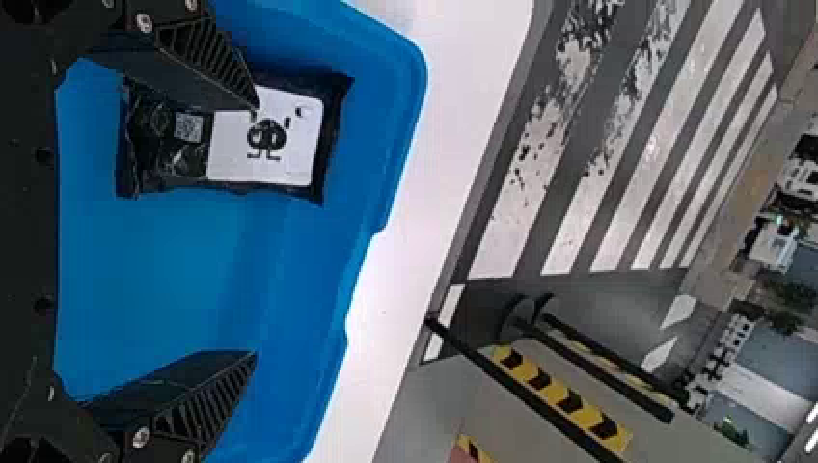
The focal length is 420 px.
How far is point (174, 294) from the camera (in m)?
0.29
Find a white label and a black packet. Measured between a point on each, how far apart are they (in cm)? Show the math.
White label: at (263, 149), depth ≈ 24.3 cm
Black packet: at (166, 157), depth ≈ 21.8 cm
Offset across the image ≈ 4.3 cm
Depth offset = 24.3 - 21.8 = 2.5 cm
Straight-line distance = √(offset across the image² + depth offset²) = √(4.3² + 2.5²) = 5.0 cm
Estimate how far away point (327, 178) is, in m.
0.29
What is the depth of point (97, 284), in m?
0.25
